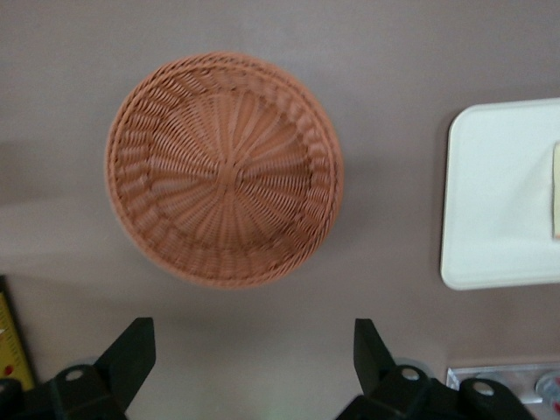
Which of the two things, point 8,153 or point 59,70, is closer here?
point 59,70

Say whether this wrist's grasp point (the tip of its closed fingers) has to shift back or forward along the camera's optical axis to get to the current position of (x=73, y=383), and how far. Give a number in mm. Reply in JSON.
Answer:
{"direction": "back", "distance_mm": 64}

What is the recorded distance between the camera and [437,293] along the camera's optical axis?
52.7 centimetres

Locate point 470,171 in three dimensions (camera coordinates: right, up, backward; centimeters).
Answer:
(26.0, 5.9, -46.6)

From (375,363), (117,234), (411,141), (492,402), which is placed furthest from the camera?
(117,234)

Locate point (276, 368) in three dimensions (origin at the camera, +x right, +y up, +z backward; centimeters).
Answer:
(-0.9, -26.1, -57.2)

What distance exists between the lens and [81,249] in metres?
0.507

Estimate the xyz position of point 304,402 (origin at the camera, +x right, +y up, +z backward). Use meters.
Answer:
(0.040, -0.332, -0.595)

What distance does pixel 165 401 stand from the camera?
0.595 meters

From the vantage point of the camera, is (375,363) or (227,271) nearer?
(375,363)

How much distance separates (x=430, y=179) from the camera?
1.549 feet

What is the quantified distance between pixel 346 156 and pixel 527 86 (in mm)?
245

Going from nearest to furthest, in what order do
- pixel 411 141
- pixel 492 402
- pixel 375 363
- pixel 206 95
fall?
1. pixel 492 402
2. pixel 375 363
3. pixel 206 95
4. pixel 411 141

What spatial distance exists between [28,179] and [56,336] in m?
0.262

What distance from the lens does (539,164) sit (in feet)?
1.520

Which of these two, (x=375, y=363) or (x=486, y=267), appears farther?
(x=486, y=267)

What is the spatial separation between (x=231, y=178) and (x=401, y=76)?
25.6cm

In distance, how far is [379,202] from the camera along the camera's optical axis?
19.00 inches

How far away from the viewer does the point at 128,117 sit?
397 millimetres

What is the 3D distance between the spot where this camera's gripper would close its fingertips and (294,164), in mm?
314

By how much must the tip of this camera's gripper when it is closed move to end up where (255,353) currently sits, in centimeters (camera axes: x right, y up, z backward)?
(-3.2, -17.8, -39.9)

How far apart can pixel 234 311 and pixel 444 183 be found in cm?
36.6

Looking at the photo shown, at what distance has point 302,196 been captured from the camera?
18.30 inches

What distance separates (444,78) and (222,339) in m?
0.503

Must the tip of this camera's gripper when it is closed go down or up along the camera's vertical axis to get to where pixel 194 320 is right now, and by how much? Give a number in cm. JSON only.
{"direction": "down", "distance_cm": 11.8}

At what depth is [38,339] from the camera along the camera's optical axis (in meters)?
0.555

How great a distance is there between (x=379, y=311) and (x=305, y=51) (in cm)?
39.7
